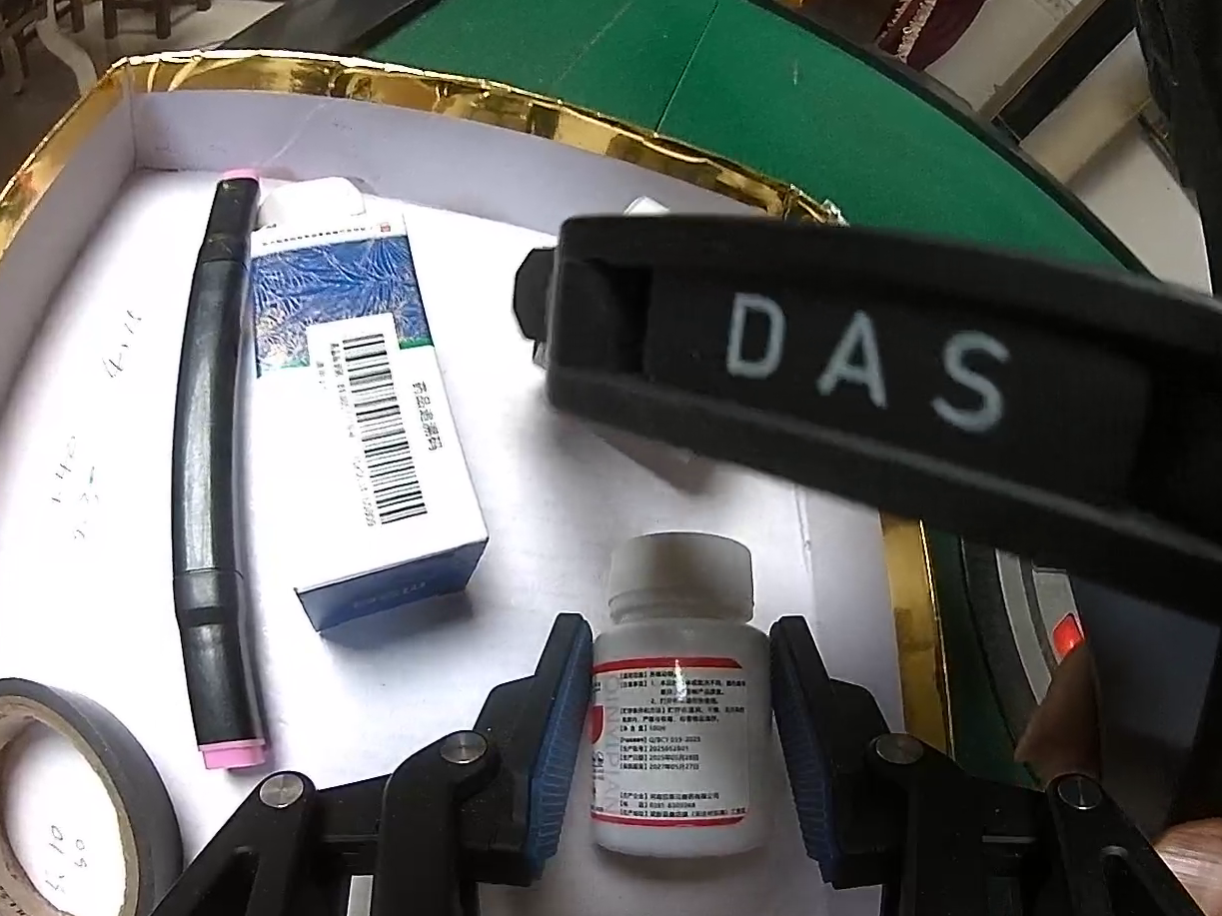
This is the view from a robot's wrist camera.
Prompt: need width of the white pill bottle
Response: 1.3 in

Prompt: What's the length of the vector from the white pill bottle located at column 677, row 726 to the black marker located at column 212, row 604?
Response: 3.8 in

